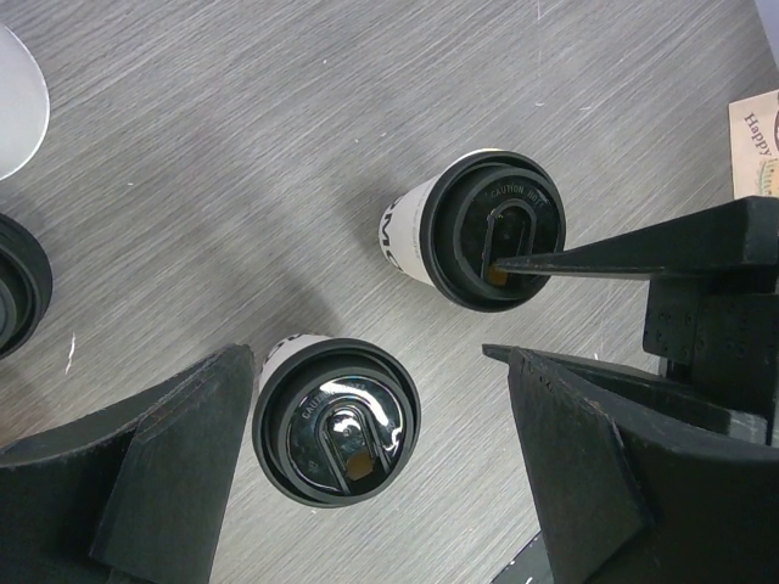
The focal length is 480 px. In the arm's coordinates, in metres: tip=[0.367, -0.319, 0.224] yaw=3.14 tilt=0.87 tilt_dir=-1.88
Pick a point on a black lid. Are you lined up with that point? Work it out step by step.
Black lid: pixel (336, 419)
Spot straight below the gripper: (285, 305)
Error right in the image ≈ 0.007 m
Error up in the image ≈ -0.048 m
Image right, in the arm's axes = (cos(yaw), sin(yaw)) = (cos(3.14), sin(3.14)) = (-1.000, 0.002)
Image up, in the arm's axes = (-sin(yaw), cos(yaw)) = (-0.002, -1.000)
Move = error right × image right + error up × image up = 0.007 × (-1.000, 0.002) + (-0.048) × (-0.002, -1.000) = (-0.007, 0.048) m
New position = tip + move = (0.367, -0.319) + (-0.007, 0.048) = (0.360, -0.271) m
Distance to move = √((-0.007)² + 0.048²) = 0.049 m
Lined up (within 0.02 m)? 0.049 ≥ 0.02, so no
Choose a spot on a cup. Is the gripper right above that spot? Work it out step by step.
Cup: pixel (493, 206)
Spot straight below the gripper: (285, 305)
Error right in the image ≈ 0.089 m
Error up in the image ≈ 0.059 m
Image right, in the arm's axes = (cos(yaw), sin(yaw)) = (cos(3.14), sin(3.14)) = (-1.000, 0.002)
Image up, in the arm's axes = (-sin(yaw), cos(yaw)) = (-0.002, -1.000)
Move = error right × image right + error up × image up = 0.089 × (-1.000, 0.002) + 0.059 × (-0.002, -1.000) = (-0.089, -0.059) m
New position = tip + move = (0.367, -0.319) + (-0.089, -0.059) = (0.278, -0.378) m
Distance to move = √((-0.089)² + (-0.059)²) = 0.107 m
Lined up (within 0.02 m)? 0.107 ≥ 0.02, so no
